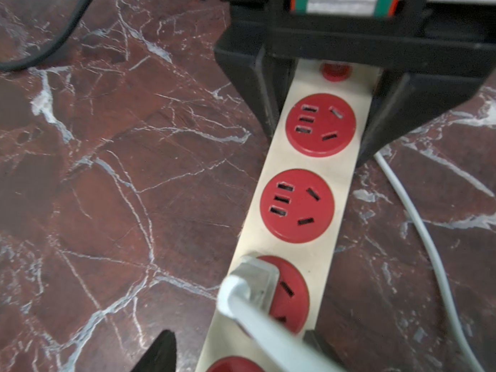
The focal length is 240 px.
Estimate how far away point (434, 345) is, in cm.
12.4
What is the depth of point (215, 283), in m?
0.15
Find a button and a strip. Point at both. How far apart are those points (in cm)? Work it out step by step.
Button: at (335, 72), depth ≈ 13.9 cm
Strip: at (311, 162), depth ≈ 12.7 cm
Difference across the image ≈ 5.3 cm
Depth difference = 13.9 − 12.7 = 1.2 cm
Straight-line distance = √(difference across the image² + depth difference²) = √(5.3² + 1.2²) = 5.4 cm
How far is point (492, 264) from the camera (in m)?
0.13
